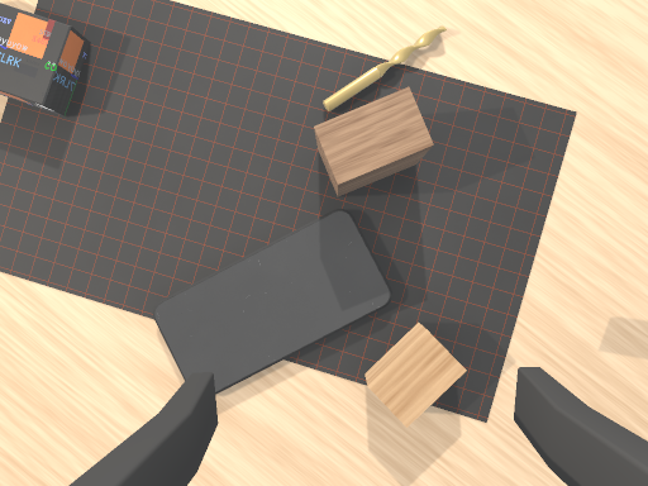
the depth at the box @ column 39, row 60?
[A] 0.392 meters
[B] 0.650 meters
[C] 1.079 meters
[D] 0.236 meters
D
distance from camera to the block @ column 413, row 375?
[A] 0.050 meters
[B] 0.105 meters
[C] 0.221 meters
C
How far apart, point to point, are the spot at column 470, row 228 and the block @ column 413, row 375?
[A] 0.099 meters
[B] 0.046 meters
A
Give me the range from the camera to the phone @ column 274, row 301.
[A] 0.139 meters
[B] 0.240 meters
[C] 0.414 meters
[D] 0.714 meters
B
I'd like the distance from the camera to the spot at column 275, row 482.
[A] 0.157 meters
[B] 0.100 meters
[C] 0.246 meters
C
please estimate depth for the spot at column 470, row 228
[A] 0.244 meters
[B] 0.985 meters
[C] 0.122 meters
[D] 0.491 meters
A
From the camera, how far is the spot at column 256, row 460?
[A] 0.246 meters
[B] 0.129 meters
A
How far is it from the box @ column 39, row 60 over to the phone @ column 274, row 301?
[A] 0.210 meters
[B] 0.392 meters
A
